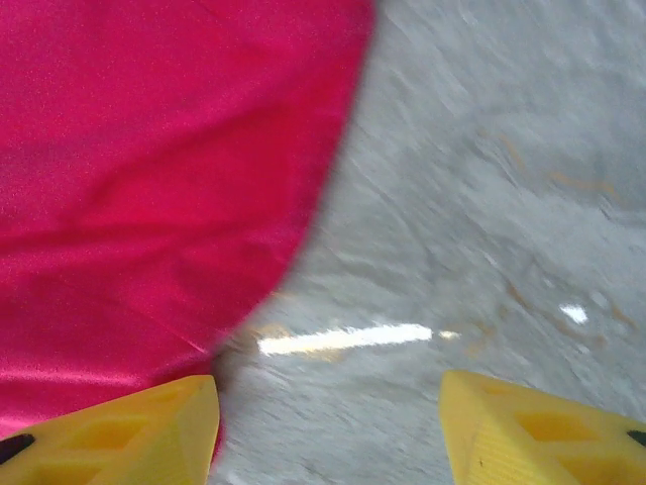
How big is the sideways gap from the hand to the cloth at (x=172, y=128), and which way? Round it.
Should be 6cm left.

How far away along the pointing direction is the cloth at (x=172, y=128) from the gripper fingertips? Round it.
8cm or so.

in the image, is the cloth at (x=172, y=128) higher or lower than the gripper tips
The cloth at (x=172, y=128) is higher in the image.

